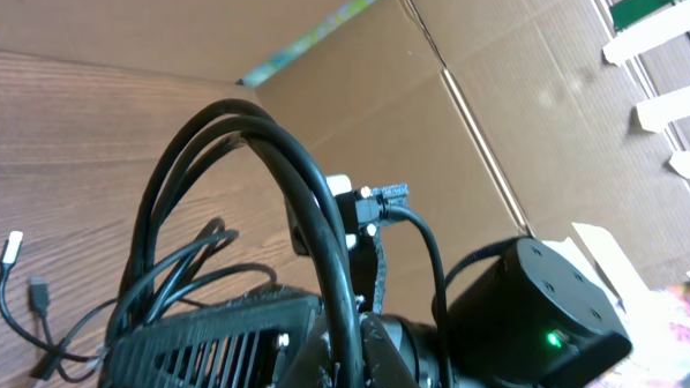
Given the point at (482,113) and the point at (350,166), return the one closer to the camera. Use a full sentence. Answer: Depth-wise, of the point at (482,113) and the point at (350,166), the nearer is the point at (482,113).
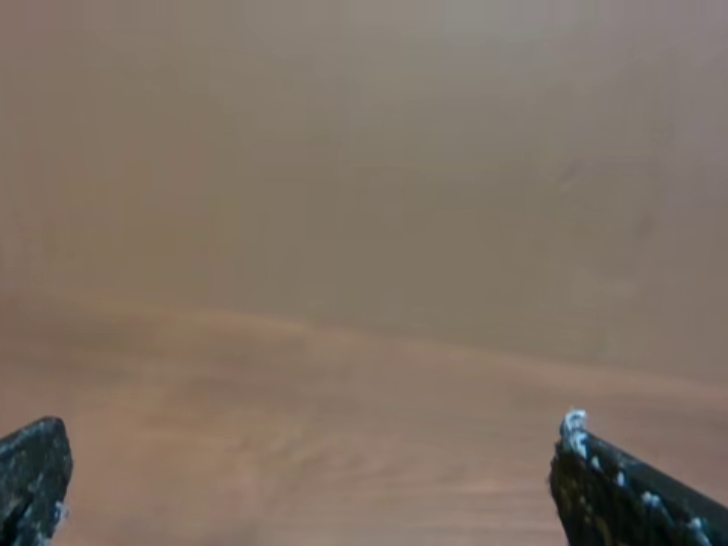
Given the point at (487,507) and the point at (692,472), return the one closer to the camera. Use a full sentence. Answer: Depth-wise, of the point at (487,507) and the point at (692,472), the nearer is the point at (487,507).
